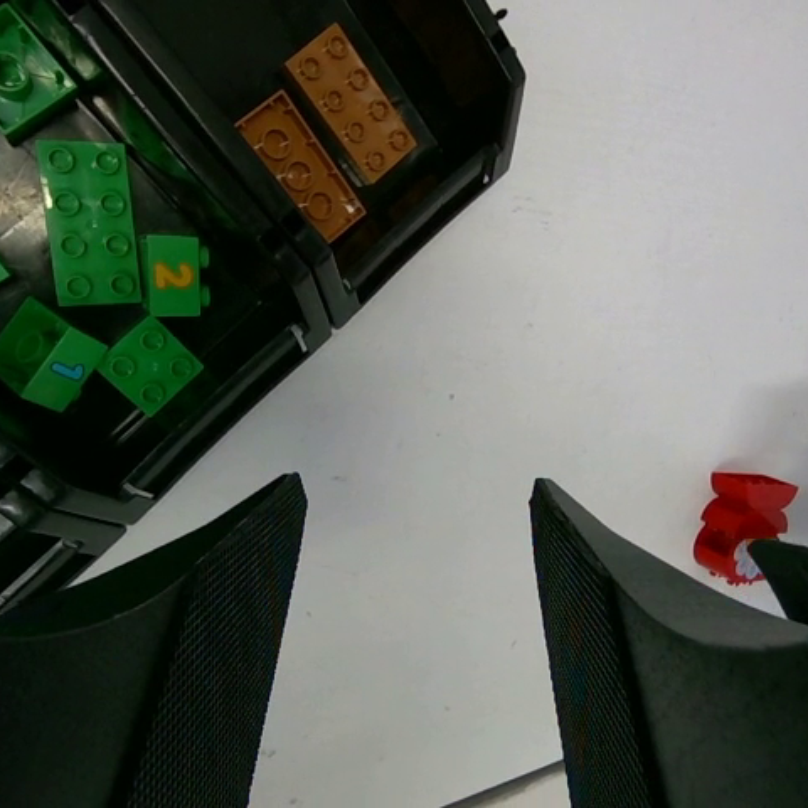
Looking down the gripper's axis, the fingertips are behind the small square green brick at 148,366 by 4.1 in.
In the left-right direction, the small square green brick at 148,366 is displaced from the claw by 4.6 in to the left.
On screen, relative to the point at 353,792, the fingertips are higher.
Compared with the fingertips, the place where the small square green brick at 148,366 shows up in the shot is higher.
